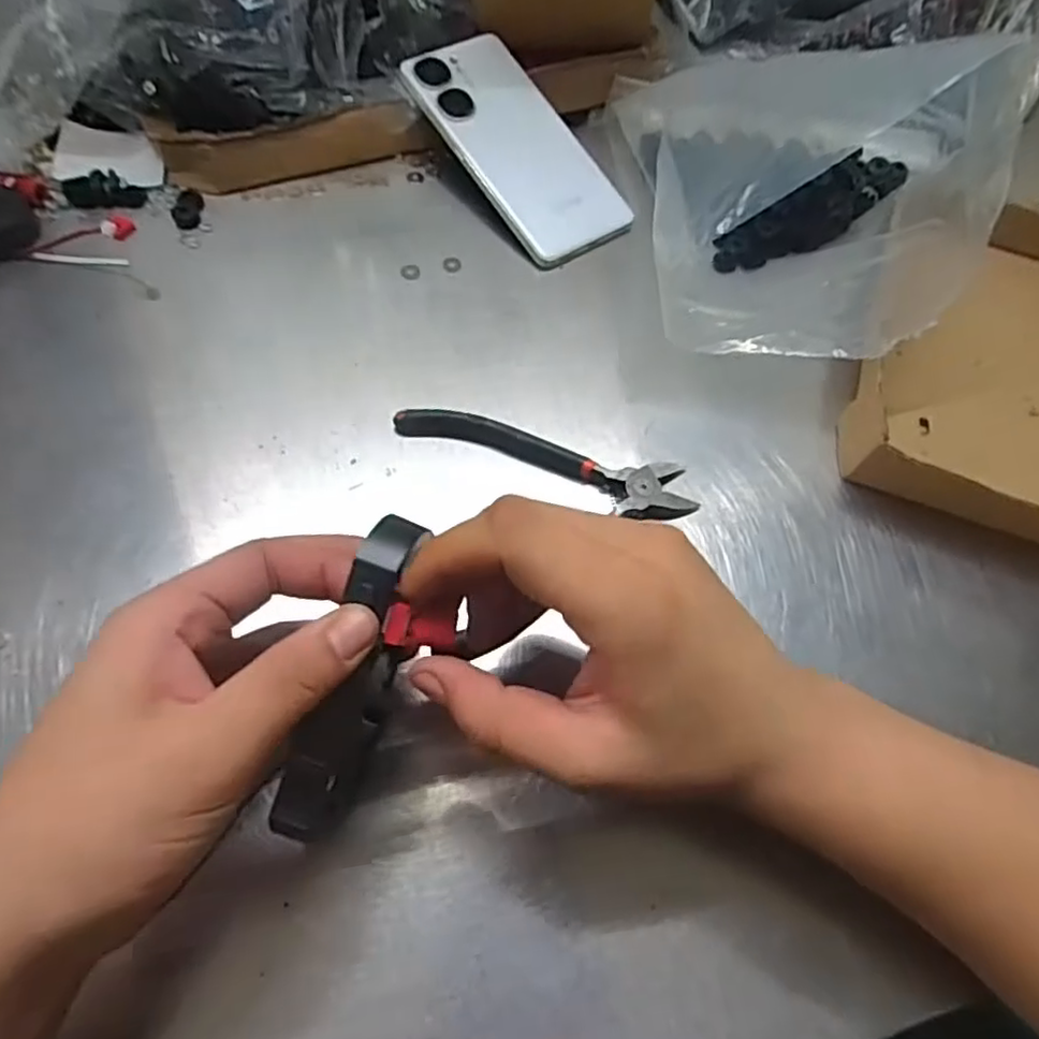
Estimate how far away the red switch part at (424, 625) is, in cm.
23.2
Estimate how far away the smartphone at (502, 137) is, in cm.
44.3
